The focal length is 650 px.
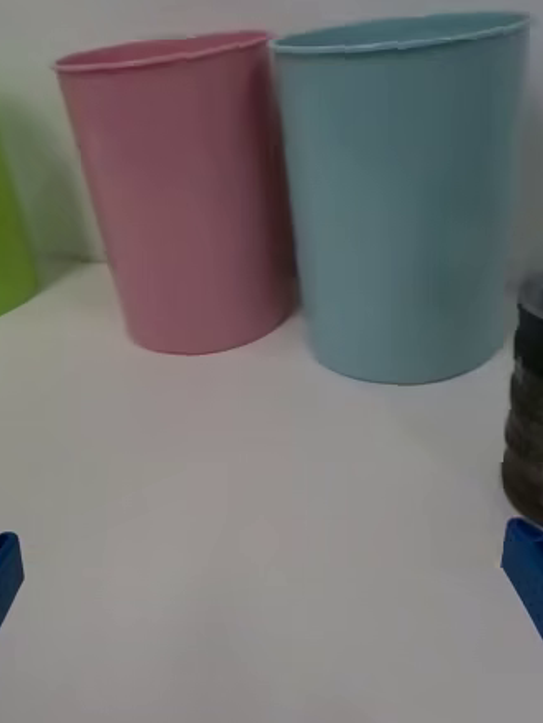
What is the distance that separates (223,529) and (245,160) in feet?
0.85

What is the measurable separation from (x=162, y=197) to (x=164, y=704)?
32.1 centimetres

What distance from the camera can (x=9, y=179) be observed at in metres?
0.62

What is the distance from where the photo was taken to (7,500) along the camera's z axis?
394mm

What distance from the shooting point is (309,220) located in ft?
1.41

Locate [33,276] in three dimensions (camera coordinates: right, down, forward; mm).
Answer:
(-246, -88, 667)

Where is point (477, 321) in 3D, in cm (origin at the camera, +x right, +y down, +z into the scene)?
(14.0, -2.8, 44.4)

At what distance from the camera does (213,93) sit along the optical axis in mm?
425

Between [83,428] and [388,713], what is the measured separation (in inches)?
10.99

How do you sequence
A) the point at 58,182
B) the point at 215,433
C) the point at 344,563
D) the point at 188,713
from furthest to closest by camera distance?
the point at 58,182
the point at 215,433
the point at 344,563
the point at 188,713

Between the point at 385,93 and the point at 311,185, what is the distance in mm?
77

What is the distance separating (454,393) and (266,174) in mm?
211

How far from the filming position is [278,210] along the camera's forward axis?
0.51m

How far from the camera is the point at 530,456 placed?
31.7 centimetres

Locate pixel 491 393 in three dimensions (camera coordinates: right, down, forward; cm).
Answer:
(14.8, 2.2, 44.0)

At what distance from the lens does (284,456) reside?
404mm

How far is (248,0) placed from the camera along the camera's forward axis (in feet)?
1.73

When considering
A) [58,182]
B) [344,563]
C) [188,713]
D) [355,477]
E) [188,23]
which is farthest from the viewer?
[58,182]

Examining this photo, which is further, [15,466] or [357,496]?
[15,466]

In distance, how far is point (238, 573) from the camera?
1.079ft

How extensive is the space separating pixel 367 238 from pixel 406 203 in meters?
0.03

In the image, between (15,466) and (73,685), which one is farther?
(15,466)

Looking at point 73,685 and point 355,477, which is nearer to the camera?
point 73,685
